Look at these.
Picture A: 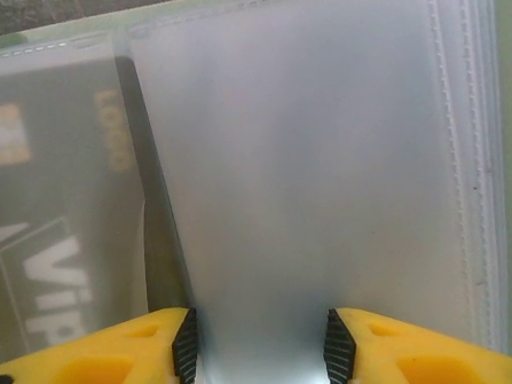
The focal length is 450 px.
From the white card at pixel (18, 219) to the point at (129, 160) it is 2.8 centimetres.
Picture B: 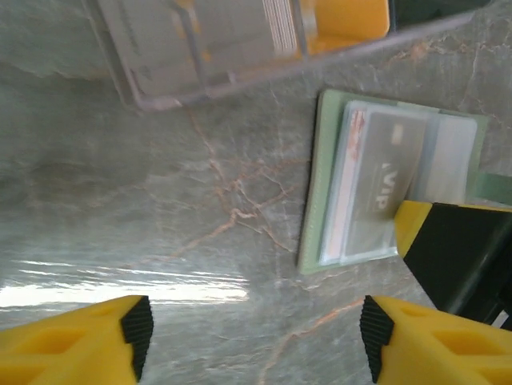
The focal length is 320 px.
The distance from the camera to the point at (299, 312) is 19.8 centimetres.
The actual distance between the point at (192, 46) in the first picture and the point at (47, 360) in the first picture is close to 5.7 centimetres.
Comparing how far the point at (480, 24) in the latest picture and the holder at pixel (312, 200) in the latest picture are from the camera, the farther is the point at (480, 24) in the latest picture.
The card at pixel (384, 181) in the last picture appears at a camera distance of 19.9 centimetres.
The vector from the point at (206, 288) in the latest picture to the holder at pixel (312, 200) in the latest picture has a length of 7.4 centimetres.
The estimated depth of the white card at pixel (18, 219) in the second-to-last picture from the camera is 9.5 centimetres.
